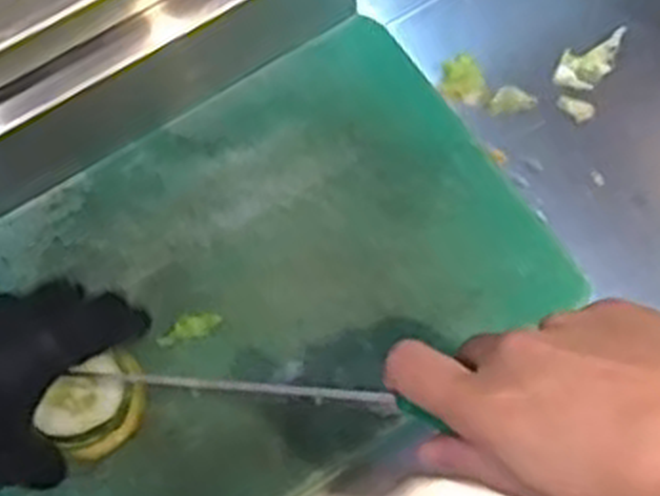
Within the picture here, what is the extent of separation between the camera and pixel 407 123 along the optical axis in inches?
22.33

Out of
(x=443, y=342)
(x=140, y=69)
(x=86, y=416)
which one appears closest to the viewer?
(x=86, y=416)

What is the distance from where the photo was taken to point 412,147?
562 mm

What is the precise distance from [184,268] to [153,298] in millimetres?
22

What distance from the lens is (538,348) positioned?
361 millimetres

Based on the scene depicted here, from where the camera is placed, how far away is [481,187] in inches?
21.74

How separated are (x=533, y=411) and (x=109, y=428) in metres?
0.204

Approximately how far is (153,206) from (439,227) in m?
0.144

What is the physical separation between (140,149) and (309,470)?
0.186m

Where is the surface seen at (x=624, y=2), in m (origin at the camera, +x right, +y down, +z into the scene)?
(0.207, -0.172, 0.781)

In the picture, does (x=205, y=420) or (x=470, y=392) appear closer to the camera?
(x=470, y=392)

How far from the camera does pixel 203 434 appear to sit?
0.500 meters

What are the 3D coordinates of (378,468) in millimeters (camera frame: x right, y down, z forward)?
(23, 105, 515)

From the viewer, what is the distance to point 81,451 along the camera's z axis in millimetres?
473

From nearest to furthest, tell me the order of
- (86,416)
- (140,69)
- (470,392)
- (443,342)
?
(470,392) → (86,416) → (443,342) → (140,69)

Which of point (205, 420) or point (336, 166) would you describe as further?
point (336, 166)

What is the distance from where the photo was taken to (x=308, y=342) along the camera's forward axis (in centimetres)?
52.3

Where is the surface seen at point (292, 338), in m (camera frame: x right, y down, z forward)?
(-0.018, 0.044, 0.523)

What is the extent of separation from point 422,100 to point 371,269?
0.325 ft

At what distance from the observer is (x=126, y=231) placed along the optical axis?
537 millimetres

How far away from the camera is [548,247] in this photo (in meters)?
0.539

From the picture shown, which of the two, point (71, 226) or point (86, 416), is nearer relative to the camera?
point (86, 416)

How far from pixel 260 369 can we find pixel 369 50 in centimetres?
18.5
